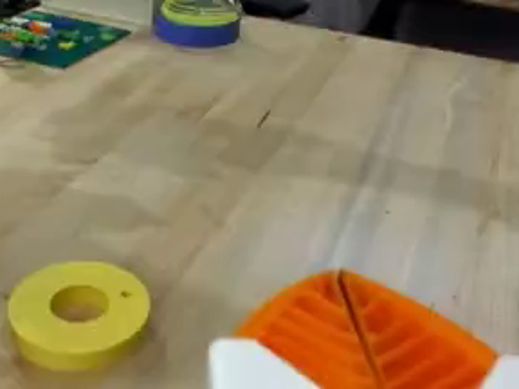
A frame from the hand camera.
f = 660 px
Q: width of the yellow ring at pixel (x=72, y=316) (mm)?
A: I'd put it at 86 millimetres.
